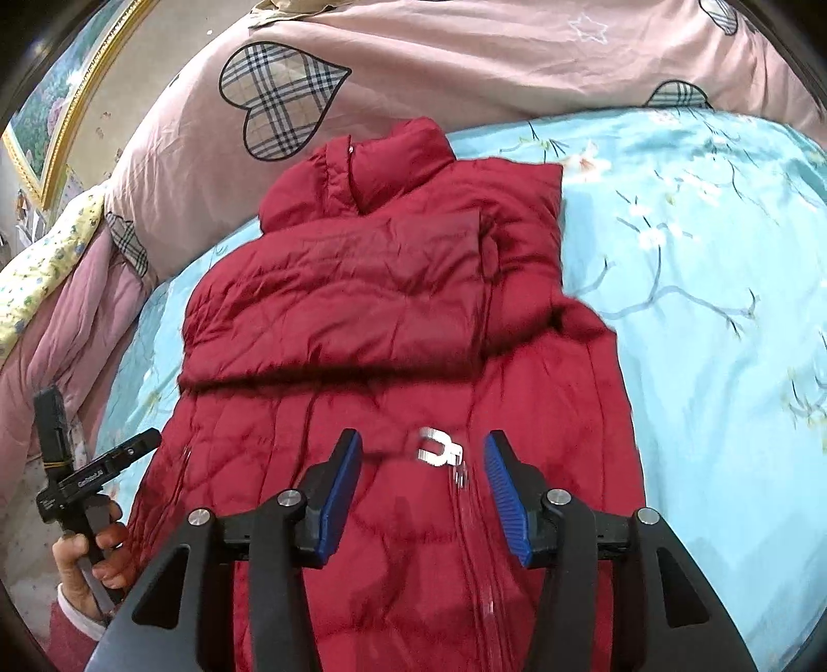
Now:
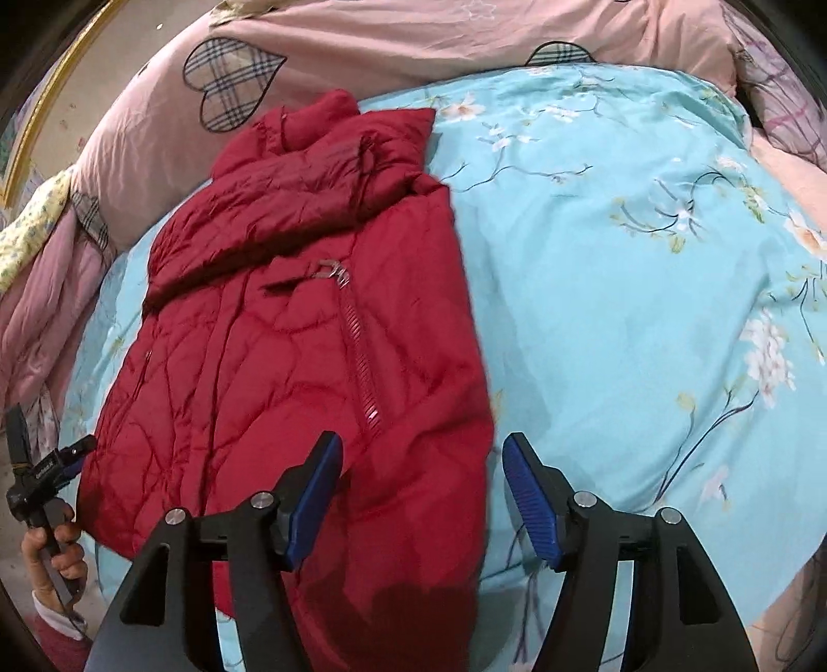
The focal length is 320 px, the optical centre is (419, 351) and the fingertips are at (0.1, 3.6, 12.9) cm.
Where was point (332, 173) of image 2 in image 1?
[436, 272]
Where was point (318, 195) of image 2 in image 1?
[415, 306]
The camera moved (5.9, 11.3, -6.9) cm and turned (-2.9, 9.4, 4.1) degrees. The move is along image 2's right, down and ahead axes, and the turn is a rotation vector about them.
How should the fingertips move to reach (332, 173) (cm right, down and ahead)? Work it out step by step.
Match in image 1: (436, 272)
Lens distortion: too large to triangulate
Depth by eye ≈ 26.3 cm
Right of the camera ≈ -8.4 cm
Down from the camera ≈ -17.1 cm
From the fingertips = (right, down, depth) − fingertips = (-8.4, -17.1, 26.3) − (0.1, 3.6, 12.9) = (-8.5, -20.7, 13.4) cm
Between the fingers? no
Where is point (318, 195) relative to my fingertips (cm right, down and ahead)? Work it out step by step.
Match in image 1: (415, 306)
Lens distortion: too large to triangulate
Depth by eye ≈ 26.4 cm
Right of the camera ≈ -9.6 cm
Down from the camera ≈ -14.7 cm
From the fingertips = (right, down, depth) − fingertips = (-9.6, -14.7, 26.4) − (0.1, 3.6, 12.9) = (-9.7, -18.3, 13.5) cm
Between the fingers? no
